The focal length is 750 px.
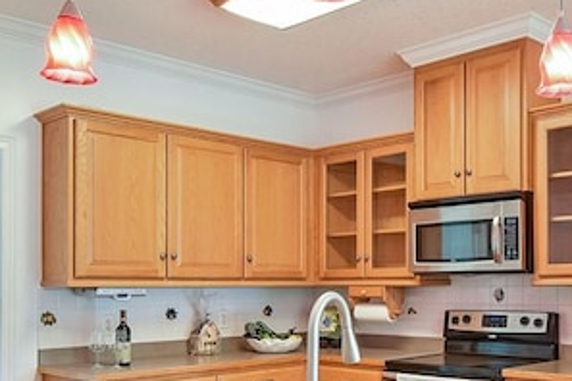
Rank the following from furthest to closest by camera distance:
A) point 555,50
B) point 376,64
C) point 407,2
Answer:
point 376,64 > point 407,2 > point 555,50

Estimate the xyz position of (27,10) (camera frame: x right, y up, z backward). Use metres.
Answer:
(-1.20, 0.83, -3.69)

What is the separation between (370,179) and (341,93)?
30.1 inches

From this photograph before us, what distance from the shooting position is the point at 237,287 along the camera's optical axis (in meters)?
4.59

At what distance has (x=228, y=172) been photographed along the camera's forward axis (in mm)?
4350

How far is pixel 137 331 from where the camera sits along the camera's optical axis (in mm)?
4188

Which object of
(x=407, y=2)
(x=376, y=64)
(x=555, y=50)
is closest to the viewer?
(x=555, y=50)

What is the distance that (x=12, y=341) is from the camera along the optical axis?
370cm

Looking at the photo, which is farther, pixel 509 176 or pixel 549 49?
pixel 509 176

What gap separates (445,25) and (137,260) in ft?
6.37

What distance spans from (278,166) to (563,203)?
1.73m

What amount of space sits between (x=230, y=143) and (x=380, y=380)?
1582 millimetres

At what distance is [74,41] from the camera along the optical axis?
80.0 inches

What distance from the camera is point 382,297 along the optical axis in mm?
4487

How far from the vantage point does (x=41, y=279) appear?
152 inches

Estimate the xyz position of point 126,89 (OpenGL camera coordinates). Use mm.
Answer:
(-874, 545, -4283)

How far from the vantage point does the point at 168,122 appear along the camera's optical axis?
4.23 m

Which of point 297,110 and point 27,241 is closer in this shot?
point 27,241

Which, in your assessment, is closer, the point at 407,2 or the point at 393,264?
the point at 407,2

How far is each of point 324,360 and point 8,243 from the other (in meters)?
1.82

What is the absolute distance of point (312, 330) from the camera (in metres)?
1.87

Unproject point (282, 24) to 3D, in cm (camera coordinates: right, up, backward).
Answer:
(-1, 73, -345)

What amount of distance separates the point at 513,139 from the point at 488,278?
857mm
